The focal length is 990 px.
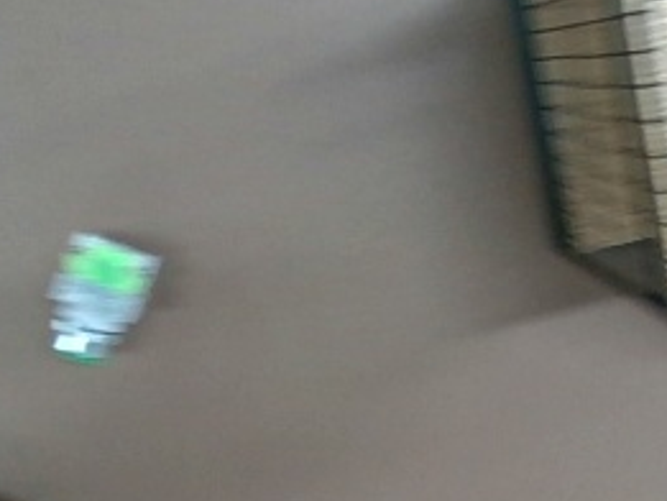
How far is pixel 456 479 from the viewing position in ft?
1.848

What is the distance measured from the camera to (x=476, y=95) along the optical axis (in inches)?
20.71

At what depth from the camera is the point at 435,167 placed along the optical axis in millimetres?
532

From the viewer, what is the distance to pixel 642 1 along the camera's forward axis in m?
0.361

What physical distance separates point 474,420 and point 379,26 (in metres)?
0.223

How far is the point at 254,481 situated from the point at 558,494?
176mm

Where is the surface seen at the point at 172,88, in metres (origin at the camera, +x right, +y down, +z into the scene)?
(-0.083, -0.083, 0.519)

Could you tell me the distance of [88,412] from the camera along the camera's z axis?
547 millimetres

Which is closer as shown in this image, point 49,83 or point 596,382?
point 49,83

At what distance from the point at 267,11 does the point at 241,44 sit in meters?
0.021

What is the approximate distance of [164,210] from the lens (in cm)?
52.9

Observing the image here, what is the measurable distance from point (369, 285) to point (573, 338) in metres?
0.119

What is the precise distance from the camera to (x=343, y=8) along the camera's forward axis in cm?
51.5

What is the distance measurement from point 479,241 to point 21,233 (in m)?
0.245

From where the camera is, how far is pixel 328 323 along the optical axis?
1.784 feet

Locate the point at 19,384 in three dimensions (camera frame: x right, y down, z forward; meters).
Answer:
(-0.172, 0.074, 0.542)

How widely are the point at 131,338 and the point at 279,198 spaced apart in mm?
112

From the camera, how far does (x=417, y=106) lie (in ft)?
1.724

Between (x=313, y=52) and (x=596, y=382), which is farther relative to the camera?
(x=596, y=382)

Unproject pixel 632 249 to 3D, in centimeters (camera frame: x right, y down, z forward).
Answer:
(14.2, 0.0, 46.7)
